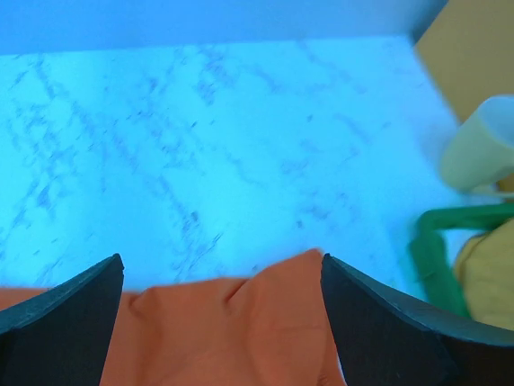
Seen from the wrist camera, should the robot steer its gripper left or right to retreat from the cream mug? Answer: left
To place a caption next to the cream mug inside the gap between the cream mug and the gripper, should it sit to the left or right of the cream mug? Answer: left
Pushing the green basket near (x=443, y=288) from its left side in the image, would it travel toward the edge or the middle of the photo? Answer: the edge
